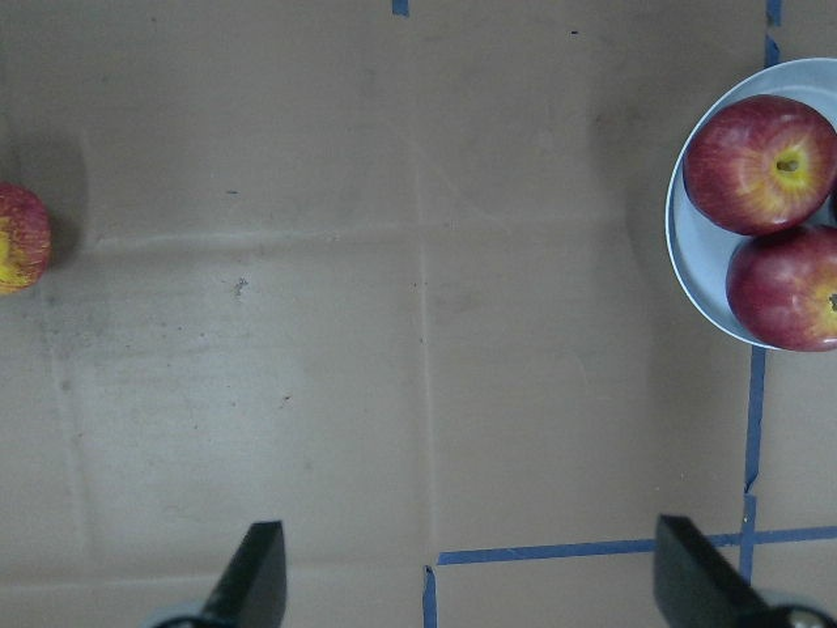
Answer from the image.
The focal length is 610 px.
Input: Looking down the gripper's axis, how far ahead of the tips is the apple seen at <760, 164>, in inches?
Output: 7
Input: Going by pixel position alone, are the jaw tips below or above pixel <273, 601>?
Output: above
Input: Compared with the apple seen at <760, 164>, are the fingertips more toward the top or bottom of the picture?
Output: bottom
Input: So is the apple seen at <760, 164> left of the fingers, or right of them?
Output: right
